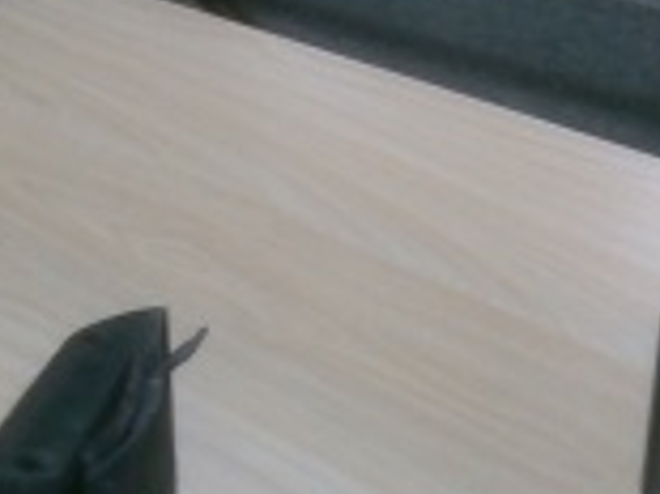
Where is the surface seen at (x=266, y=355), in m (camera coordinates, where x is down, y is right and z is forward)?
(0.047, -0.027, 0.393)

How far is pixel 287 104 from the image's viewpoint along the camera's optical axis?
50.9 centimetres

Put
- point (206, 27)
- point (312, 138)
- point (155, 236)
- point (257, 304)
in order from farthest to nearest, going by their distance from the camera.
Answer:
point (206, 27) > point (312, 138) > point (155, 236) > point (257, 304)

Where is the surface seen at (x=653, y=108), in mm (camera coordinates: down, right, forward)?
(-209, 493, 1426)

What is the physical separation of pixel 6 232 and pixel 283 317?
0.16 m

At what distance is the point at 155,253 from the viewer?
44.2 centimetres

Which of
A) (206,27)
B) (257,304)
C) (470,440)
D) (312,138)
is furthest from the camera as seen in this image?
(206,27)

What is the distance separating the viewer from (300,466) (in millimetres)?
353

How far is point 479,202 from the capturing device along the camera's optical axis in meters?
0.44

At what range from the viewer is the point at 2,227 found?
0.47 meters

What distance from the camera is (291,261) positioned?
428 mm

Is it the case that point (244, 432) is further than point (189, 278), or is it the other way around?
point (189, 278)

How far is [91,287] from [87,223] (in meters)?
0.04

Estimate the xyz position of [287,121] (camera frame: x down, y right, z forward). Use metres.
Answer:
(-0.066, -0.022, 0.500)

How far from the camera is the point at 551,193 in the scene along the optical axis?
17.30 inches

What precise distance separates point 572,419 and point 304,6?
147.3 centimetres

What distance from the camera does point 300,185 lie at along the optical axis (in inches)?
18.26

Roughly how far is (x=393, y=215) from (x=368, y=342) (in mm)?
76

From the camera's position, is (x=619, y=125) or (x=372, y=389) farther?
(x=619, y=125)

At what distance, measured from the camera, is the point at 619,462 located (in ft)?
1.11

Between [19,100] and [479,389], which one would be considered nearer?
[479,389]

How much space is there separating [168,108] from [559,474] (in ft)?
0.98

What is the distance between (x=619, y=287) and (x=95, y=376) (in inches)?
13.63
